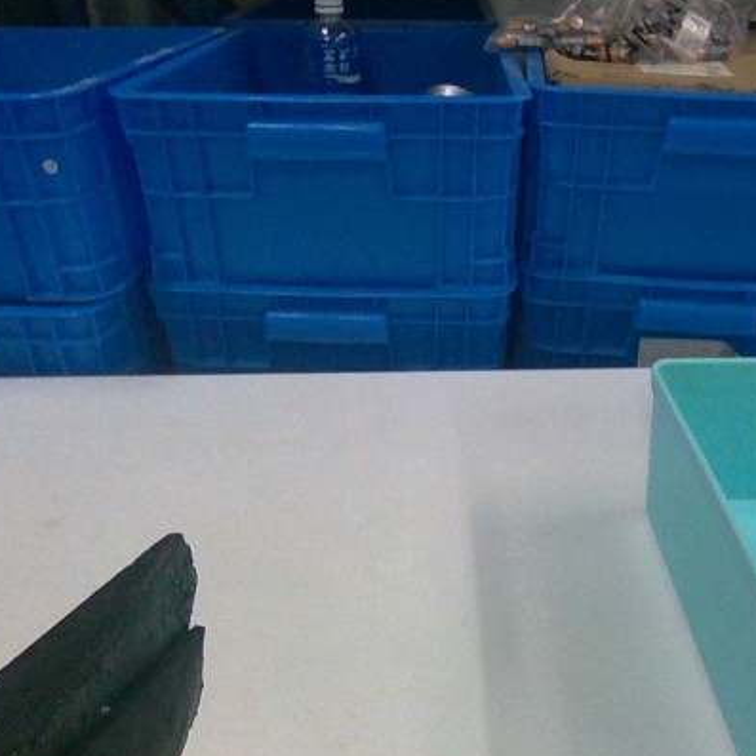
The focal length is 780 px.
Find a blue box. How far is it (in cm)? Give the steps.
Location: (275, 185)
Edges: (135, 154), (518, 158)
Size in the image = √((518 − 135)² + (158 − 154)²) = 383 px
Real size ≈ 29.3 cm
Distance = focal length × real size / size in the image = 780 × 29.3 / 383 = 59.7 cm
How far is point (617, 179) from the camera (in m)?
0.64
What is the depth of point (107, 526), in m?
0.47
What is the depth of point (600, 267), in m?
0.68
